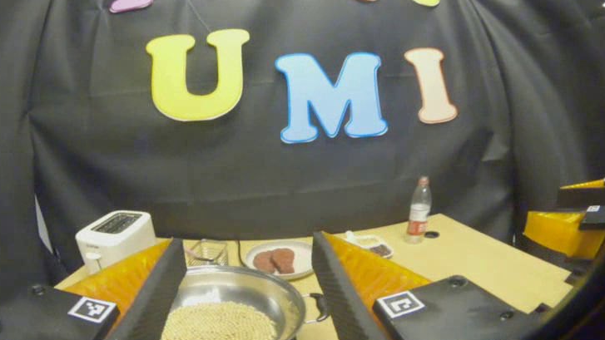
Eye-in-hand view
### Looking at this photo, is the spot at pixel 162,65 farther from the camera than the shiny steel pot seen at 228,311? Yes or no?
yes

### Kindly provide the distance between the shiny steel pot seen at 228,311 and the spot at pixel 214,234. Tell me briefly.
roughly 47.7 cm

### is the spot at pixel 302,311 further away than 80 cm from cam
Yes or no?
no

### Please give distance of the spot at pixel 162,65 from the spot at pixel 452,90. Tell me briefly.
Best guess: 112.0 cm.

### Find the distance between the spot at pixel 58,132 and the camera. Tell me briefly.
Somewhere near 63.8 cm.

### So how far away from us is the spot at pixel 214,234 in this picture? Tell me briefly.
That's 85.8 cm.

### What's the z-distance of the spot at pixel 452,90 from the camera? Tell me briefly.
Estimated at 93.9 cm.

